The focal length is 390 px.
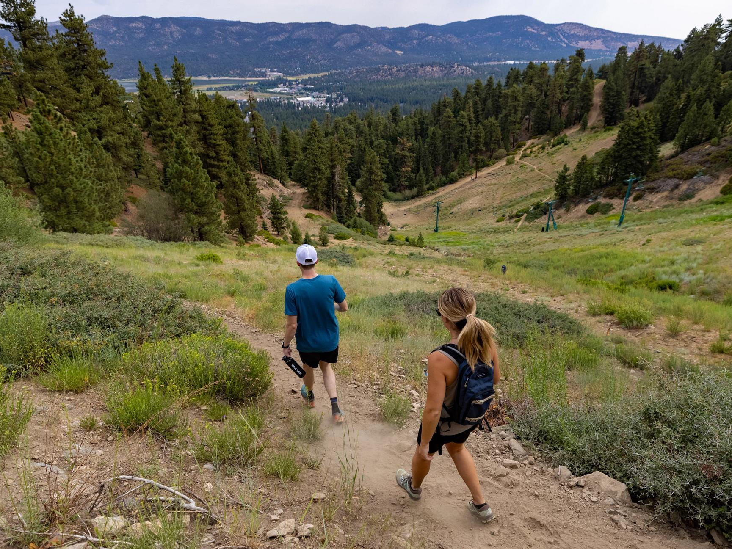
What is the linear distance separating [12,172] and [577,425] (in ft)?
114

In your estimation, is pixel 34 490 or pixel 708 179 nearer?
pixel 34 490

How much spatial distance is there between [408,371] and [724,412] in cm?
375

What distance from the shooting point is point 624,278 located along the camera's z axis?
19708 mm

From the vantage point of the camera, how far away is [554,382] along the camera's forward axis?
5566 millimetres

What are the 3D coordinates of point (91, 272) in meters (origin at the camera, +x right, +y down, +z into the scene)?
(-5.77, -0.05, 8.01)

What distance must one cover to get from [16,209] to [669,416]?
17.4 metres

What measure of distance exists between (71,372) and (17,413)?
4.30 feet

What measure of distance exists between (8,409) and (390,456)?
350cm

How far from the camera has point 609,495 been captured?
138 inches

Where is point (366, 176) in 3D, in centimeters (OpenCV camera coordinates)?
(-12, -1551, 6234)

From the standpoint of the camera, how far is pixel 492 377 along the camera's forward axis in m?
3.10

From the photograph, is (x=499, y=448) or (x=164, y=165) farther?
(x=164, y=165)

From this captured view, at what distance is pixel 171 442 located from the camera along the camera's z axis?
11.6 ft

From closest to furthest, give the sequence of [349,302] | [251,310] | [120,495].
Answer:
[120,495] < [251,310] < [349,302]

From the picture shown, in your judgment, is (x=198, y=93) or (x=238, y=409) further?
(x=198, y=93)

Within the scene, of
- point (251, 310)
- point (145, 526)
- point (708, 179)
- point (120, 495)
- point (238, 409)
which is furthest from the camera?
point (708, 179)

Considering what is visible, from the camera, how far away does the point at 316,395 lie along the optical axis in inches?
219

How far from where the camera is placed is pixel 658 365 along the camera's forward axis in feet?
26.8

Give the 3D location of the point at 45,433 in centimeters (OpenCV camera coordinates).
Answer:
(-281, 139, 331)

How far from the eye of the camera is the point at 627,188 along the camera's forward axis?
53010mm

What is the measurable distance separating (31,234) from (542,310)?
1657 centimetres

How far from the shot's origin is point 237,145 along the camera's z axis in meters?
47.7
